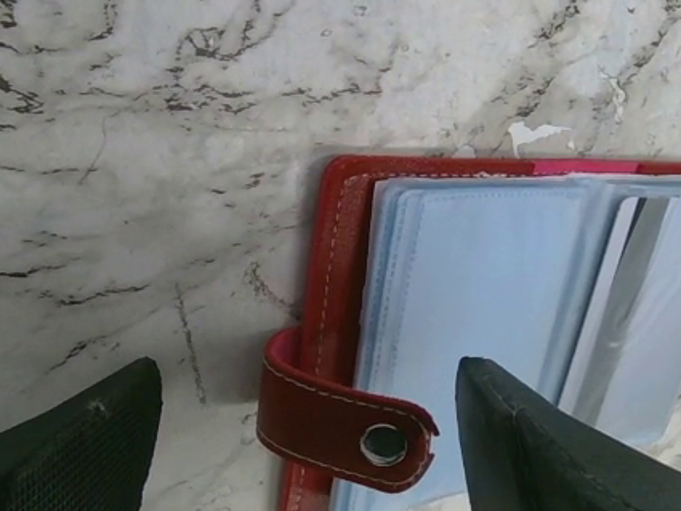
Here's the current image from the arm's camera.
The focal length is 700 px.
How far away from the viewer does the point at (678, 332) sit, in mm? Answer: around 224 mm
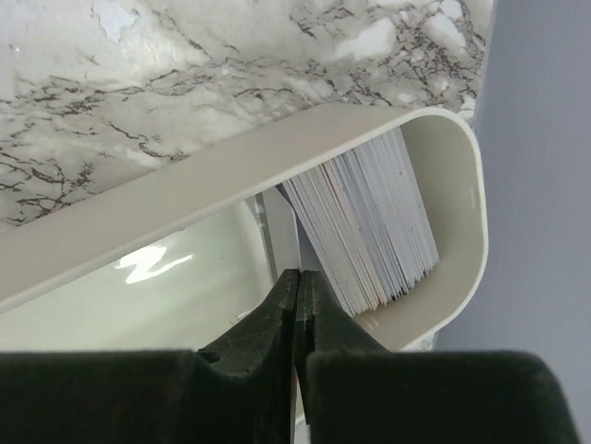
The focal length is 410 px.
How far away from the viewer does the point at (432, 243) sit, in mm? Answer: around 205 mm
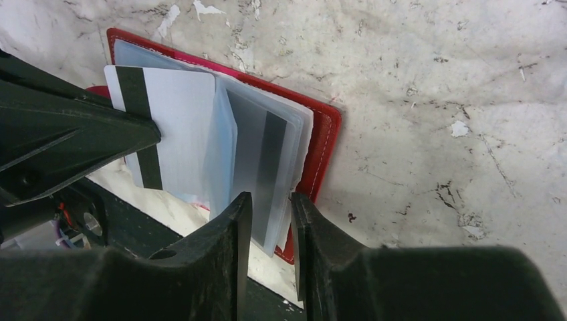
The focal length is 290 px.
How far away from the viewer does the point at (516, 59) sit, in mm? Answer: around 94 mm
